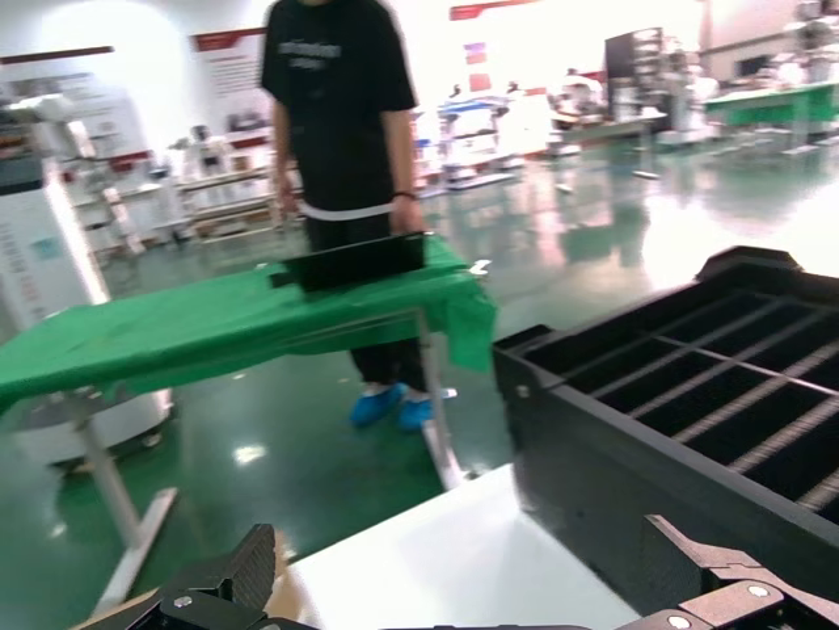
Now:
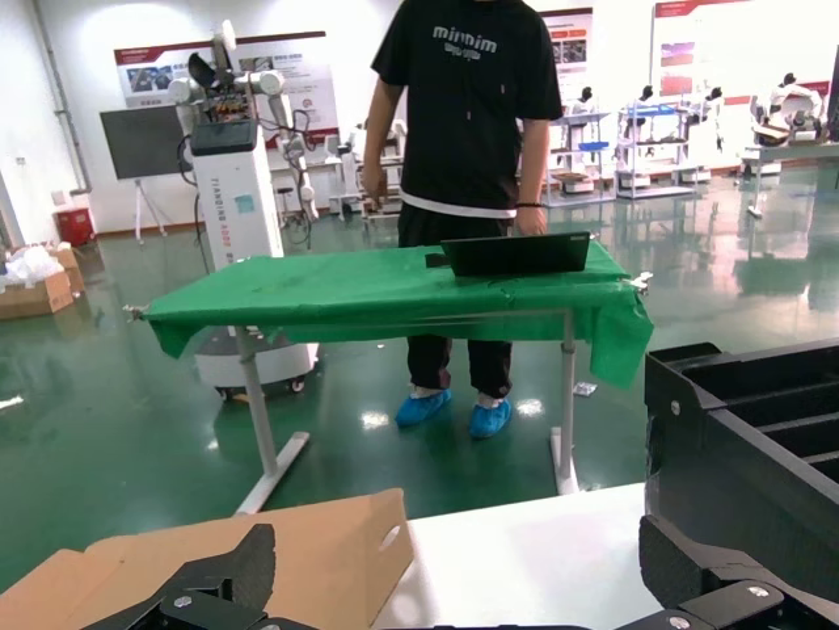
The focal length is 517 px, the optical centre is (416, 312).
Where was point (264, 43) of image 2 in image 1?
[39, 62]
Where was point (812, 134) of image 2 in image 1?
[597, 117]
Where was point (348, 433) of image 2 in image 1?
[222, 477]
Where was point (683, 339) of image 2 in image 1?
[526, 312]
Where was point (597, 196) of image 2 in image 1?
[428, 191]
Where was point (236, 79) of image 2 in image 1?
[8, 106]
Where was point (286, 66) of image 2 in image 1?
[72, 87]
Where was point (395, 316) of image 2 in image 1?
[247, 345]
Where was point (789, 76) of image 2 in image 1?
[571, 69]
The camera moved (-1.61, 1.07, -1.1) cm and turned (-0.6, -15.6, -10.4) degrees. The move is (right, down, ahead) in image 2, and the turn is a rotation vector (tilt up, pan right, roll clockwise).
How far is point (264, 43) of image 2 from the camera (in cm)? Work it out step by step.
In image 1: (39, 62)
Lens distortion: small
Corrected for the turn = (39, 62) rotated by (0.6, 15.6, 10.4) degrees = (263, 43)
Parallax in x = 263 − 264 = -1 px, too small to triangulate
Estimated depth ≈ 598.8 cm
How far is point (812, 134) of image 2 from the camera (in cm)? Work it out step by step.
In image 1: (597, 117)
Lens distortion: small
Corrected for the turn = (597, 117) rotated by (0.6, 15.6, 10.4) degrees = (818, 135)
Parallax in x = 818 − 812 = 6 px, too small to triangulate
Estimated depth ≈ 555.1 cm
